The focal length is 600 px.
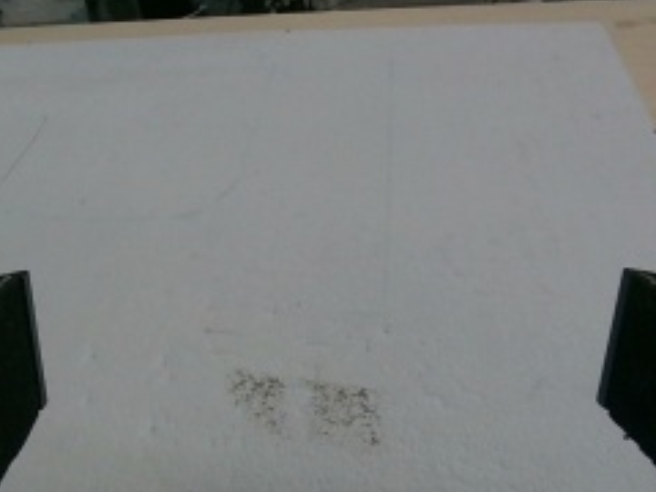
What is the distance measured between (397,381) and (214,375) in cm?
6.3

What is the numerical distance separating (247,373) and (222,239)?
0.07 m

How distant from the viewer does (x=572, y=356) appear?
20.8 cm

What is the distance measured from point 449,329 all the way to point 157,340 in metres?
0.11

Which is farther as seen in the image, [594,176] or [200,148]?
[200,148]

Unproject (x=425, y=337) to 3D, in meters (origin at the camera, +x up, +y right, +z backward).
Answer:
(-0.033, 0.033, -0.214)

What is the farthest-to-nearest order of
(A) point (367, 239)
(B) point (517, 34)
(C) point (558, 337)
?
1. (B) point (517, 34)
2. (A) point (367, 239)
3. (C) point (558, 337)

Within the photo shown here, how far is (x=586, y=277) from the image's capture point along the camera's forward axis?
0.773ft

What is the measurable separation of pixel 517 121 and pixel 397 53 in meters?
0.10

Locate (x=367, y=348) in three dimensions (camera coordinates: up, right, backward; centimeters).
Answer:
(-3.6, 1.3, -21.1)

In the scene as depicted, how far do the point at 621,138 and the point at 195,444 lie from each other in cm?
24.6

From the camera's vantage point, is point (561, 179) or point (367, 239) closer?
point (367, 239)

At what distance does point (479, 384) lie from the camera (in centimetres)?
20.0

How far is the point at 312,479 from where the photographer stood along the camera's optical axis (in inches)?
6.89

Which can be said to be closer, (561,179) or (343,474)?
(343,474)

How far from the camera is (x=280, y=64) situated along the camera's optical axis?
37.5cm

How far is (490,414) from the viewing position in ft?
0.63

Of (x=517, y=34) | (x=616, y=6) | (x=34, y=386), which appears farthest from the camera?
(x=616, y=6)

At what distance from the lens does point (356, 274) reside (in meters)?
0.24

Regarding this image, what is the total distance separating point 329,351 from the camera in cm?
21.1

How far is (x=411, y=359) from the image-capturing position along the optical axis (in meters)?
0.21

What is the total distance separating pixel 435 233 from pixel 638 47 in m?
0.24

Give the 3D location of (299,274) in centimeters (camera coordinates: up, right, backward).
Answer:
(-1.2, -1.2, -23.9)
